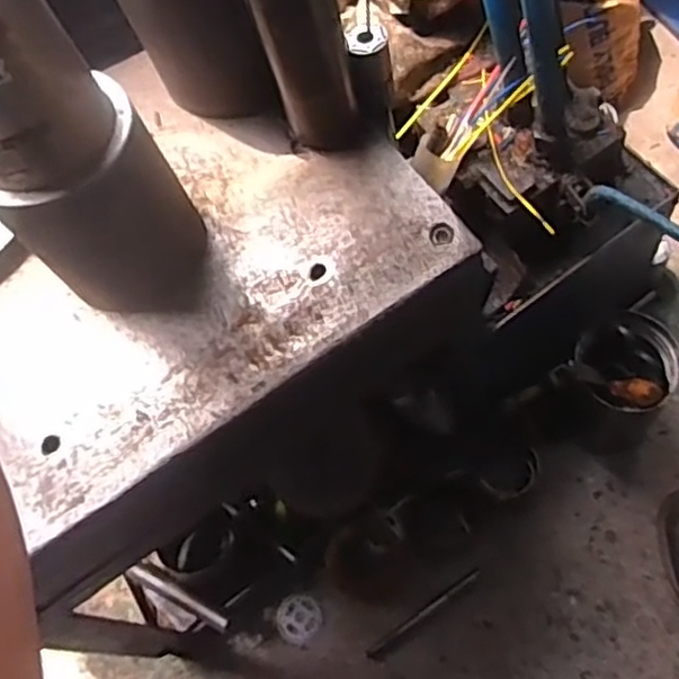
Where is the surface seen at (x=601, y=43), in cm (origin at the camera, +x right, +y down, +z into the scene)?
(39.6, -44.7, 101.9)

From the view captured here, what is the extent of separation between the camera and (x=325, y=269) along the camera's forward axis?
58.8cm

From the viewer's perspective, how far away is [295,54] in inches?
21.55

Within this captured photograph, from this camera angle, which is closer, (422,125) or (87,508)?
(87,508)

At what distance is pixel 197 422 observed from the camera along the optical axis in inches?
21.82

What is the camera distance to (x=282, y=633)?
91.3cm

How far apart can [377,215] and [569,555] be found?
1.701ft

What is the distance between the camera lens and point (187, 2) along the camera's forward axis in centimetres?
56.2

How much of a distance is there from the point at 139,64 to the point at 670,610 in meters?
0.815

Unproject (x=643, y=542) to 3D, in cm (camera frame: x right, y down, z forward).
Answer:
(36.6, 24.2, 87.1)

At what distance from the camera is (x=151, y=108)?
2.239 ft

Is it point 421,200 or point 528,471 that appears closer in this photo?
point 421,200

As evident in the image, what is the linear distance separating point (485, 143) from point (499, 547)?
1.579 ft

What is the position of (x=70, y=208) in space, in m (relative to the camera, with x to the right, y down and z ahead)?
(-0.175, -0.089, 0.507)

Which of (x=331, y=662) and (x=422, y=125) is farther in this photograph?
(x=331, y=662)

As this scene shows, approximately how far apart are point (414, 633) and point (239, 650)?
201mm

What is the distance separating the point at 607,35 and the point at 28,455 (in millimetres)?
929

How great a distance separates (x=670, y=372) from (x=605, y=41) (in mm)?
537

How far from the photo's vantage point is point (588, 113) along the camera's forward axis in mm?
708

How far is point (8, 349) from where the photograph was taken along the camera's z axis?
609mm

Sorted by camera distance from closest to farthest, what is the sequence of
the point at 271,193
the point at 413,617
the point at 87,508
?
the point at 87,508 < the point at 271,193 < the point at 413,617

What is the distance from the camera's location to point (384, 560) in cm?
91.6

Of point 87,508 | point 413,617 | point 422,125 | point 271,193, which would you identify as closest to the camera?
point 87,508
